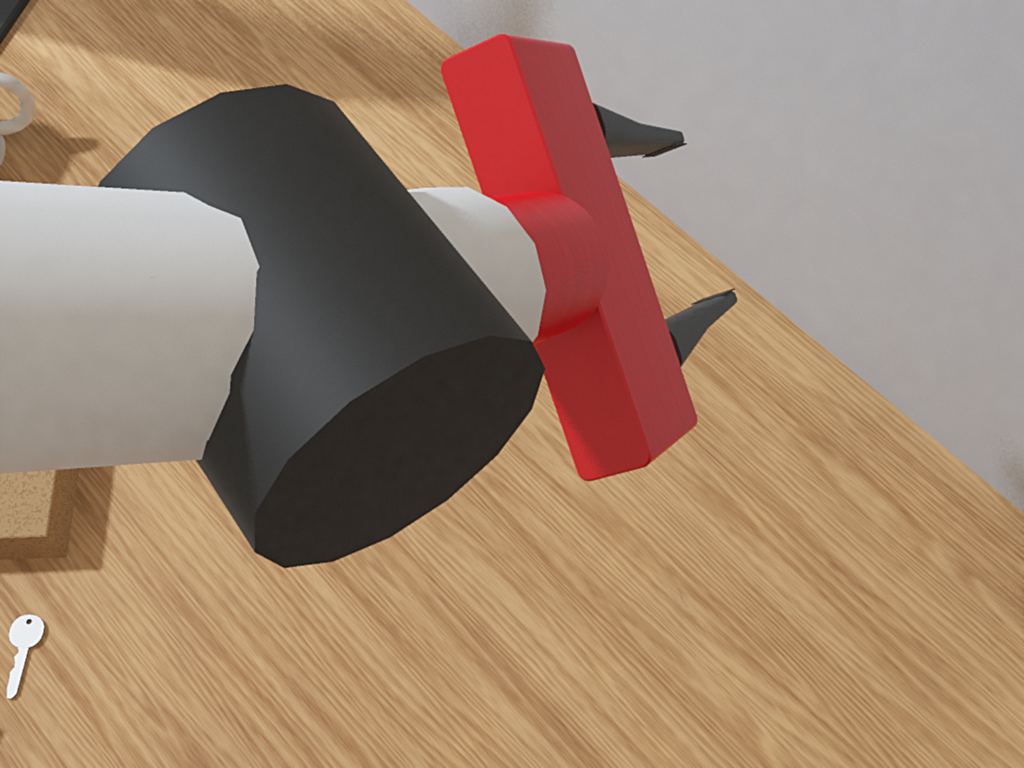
From this vantage point, how far off is the key at (x=24, y=642)? Round it. Don't use digits.
Seventy-three centimetres
Tell me if point (x=31, y=114) is farther away than point (x=944, y=117). Write 1 for yes and 0 for no.
1
Need depth of point (x=161, y=385) from the camera. Round it. Don't use digits.
Twenty-three centimetres
How far off is point (x=51, y=517) from whoever took this picture? Round it. Don't use digits.
Seventy-three centimetres
Looking at this photo, what's the depth of point (x=154, y=383)? Round it. Don't use digits.
Twenty-three centimetres
